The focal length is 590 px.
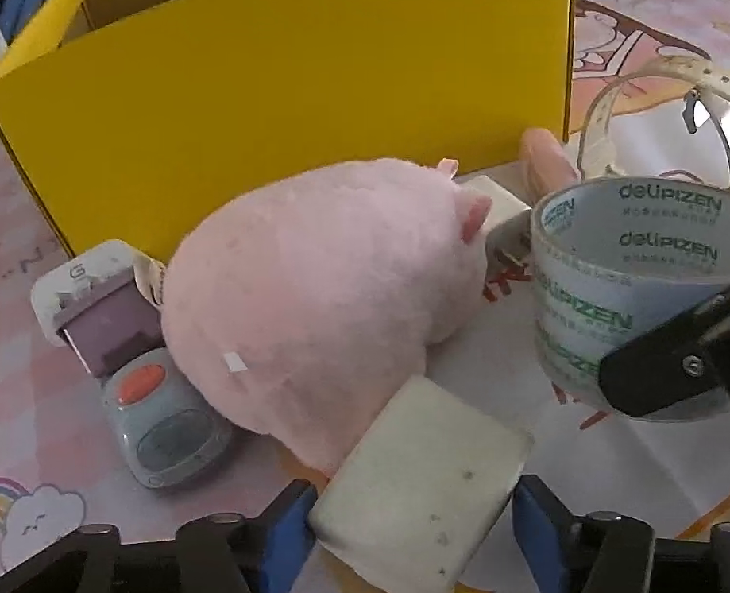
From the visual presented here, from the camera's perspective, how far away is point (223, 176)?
0.24m

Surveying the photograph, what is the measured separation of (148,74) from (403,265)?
123 mm

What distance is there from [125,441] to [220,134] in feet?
0.41

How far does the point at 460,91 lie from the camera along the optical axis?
0.24m

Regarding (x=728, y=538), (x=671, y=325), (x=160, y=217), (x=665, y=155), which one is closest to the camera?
(x=728, y=538)

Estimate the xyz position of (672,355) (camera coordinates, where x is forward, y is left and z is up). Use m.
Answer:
(0.115, -0.066, -0.012)

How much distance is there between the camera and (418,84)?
0.24 metres

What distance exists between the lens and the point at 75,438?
8.36 inches

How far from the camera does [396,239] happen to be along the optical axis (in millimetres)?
162

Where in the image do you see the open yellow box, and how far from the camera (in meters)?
[290, 60], 0.214 meters

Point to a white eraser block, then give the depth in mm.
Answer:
[422,501], 140 mm

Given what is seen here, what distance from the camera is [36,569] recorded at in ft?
0.25

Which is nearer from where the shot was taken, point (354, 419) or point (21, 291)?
point (354, 419)

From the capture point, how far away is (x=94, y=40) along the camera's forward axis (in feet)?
0.60

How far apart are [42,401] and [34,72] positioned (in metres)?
0.14

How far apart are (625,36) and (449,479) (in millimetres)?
373

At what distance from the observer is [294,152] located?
243 millimetres

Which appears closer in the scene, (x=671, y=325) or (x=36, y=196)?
(x=671, y=325)

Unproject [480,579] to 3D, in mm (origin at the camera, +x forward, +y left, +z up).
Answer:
(153, -32, -80)

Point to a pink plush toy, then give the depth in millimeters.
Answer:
(322, 292), 151 millimeters
